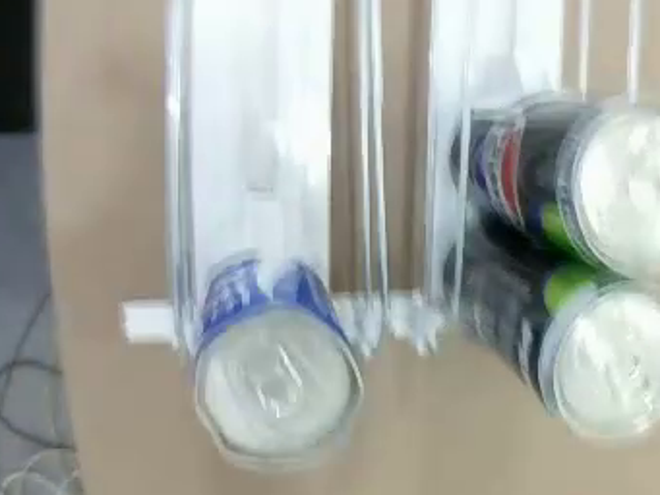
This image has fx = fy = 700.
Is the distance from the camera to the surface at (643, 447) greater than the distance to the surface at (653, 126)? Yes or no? Yes.
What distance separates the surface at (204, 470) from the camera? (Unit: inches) Roughly 14.2 in.
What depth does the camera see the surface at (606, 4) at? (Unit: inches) Roughly 13.4 in.
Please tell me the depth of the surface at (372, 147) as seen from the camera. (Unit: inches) Roughly 13.4 in.
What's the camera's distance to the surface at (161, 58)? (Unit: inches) Roughly 12.7 in.
